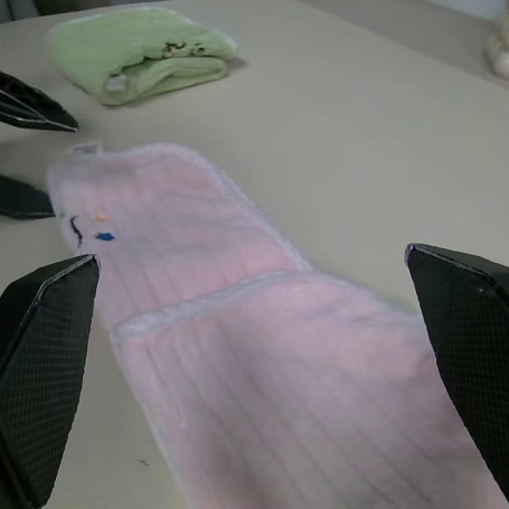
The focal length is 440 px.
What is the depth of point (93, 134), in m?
0.372
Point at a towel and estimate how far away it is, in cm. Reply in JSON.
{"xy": [123, 55], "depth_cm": 40.4}
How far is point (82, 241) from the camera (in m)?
0.274
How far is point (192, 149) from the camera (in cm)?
35.6
